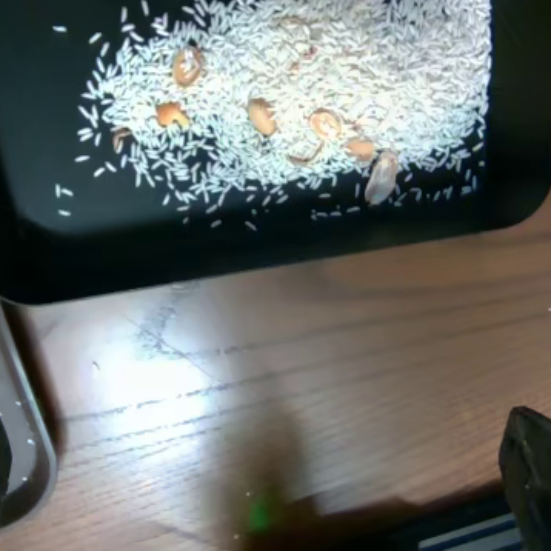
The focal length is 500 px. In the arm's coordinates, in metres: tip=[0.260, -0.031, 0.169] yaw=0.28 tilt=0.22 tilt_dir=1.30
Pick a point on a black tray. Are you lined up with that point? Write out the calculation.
Black tray: at (265, 250)
Going straight down, the gripper lands at: (209, 263)
Offset right in the image ~ 0.030 m
Offset up in the image ~ 0.004 m
Image right, in the arm's axes = (cos(yaw), sin(yaw)) = (cos(0.28), sin(0.28)) = (0.961, 0.276)
Image up, in the arm's axes = (-sin(yaw), cos(yaw)) = (-0.276, 0.961)
Move = offset right * image right + offset up * image up = 0.030 * (0.961, 0.276) + 0.004 * (-0.276, 0.961) = (0.028, 0.012) m
Target = tip + move = (0.260, -0.031) + (0.028, 0.012) = (0.288, -0.019) m
Length of the move = sqrt(0.028**2 + 0.012**2) = 0.030 m
Lined up (within 0.02 m)? 0.030 >= 0.02, so no
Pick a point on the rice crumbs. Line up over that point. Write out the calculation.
Rice crumbs: at (280, 74)
Going straight down, the gripper lands at: (209, 263)
Offset right in the image ~ 0.037 m
Offset up in the image ~ 0.091 m
Image right, in the arm's axes = (cos(yaw), sin(yaw)) = (cos(0.28), sin(0.28)) = (0.961, 0.276)
Image up, in the arm's axes = (-sin(yaw), cos(yaw)) = (-0.276, 0.961)
Move = offset right * image right + offset up * image up = 0.037 * (0.961, 0.276) + 0.091 * (-0.276, 0.961) = (0.010, 0.098) m
Target = tip + move = (0.260, -0.031) + (0.010, 0.098) = (0.270, 0.067) m
Length of the move = sqrt(0.010**2 + 0.098**2) = 0.099 m
Already lined up (within 0.02 m)? 0.099 >= 0.02, so no
